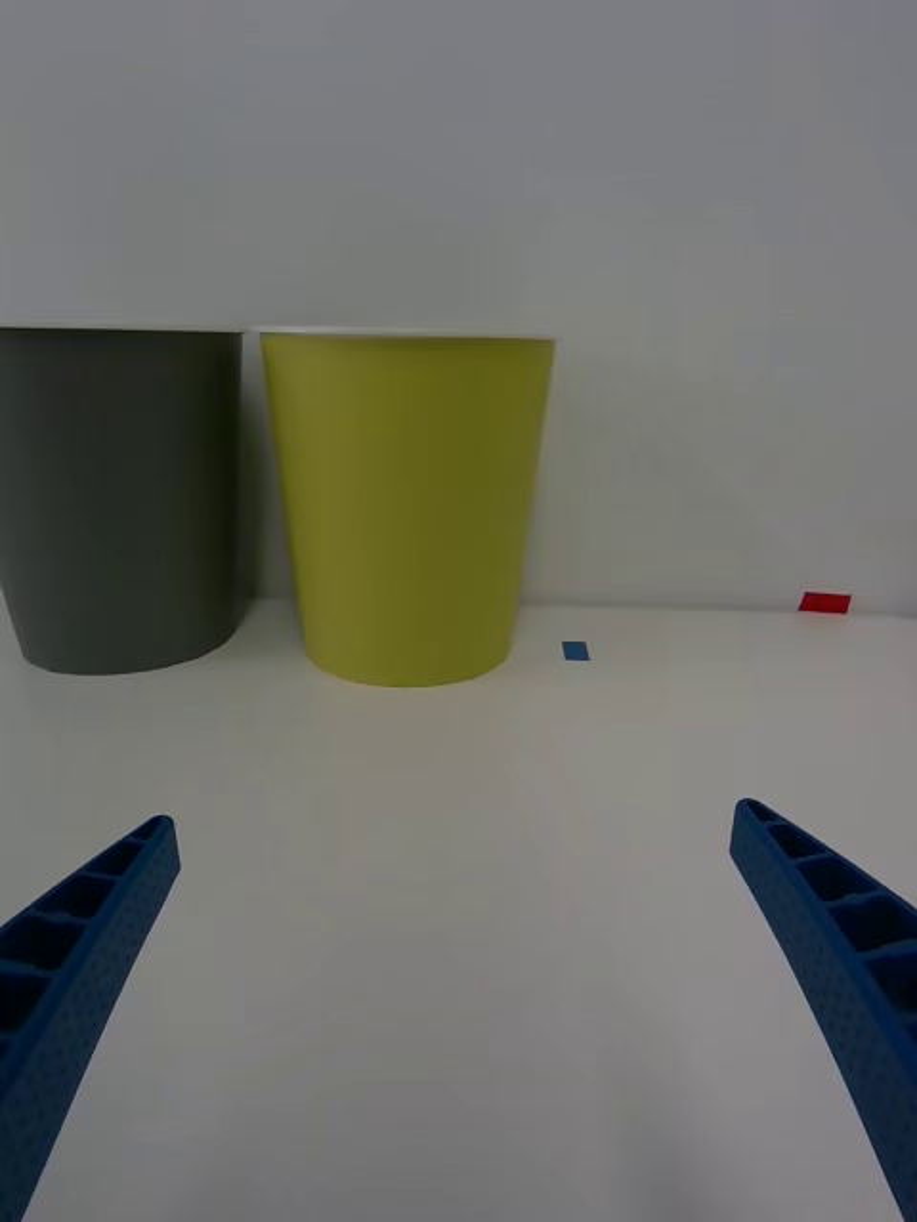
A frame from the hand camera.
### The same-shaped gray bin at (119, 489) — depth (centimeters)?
Roughly 47.1 centimeters.

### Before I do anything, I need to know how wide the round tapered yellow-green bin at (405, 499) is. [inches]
Roughly 6.4 inches.

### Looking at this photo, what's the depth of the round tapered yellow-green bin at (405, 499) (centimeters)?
Roughly 45.6 centimeters.

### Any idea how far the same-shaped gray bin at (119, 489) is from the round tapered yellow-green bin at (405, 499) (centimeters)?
Roughly 18.3 centimeters.

